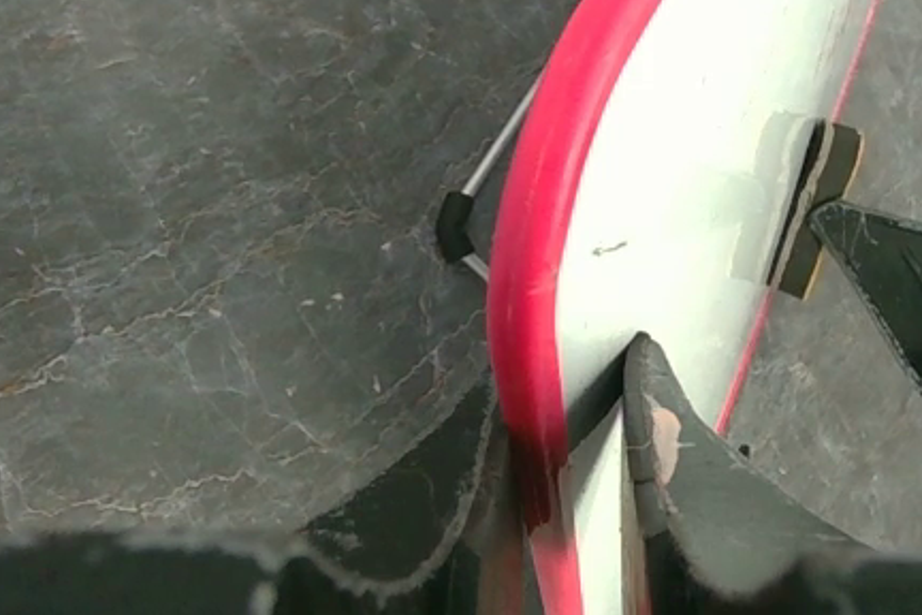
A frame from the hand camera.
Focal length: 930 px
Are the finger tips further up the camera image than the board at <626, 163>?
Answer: No.
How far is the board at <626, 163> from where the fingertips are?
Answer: 4.4 cm, roughly.
